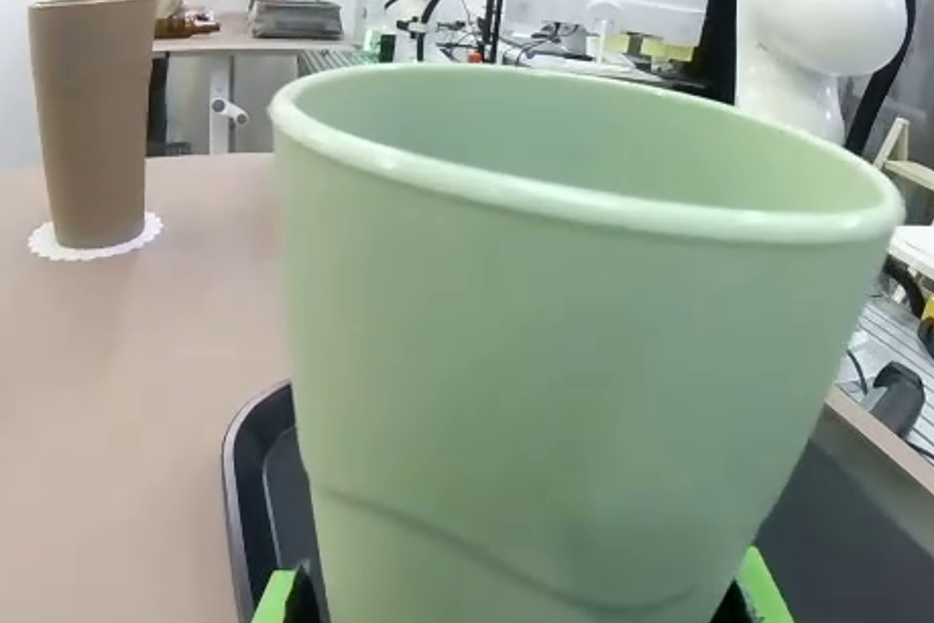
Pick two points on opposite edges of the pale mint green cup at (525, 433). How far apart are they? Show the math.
Physical span ≈ 6.7 cm
Edge pixels: (302, 449), (816, 413)
Span in the image = √((816 - 302)² + (449 - 413)²) = 515 px
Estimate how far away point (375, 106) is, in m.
0.118
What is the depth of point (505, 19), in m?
2.057
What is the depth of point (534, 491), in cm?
7.8
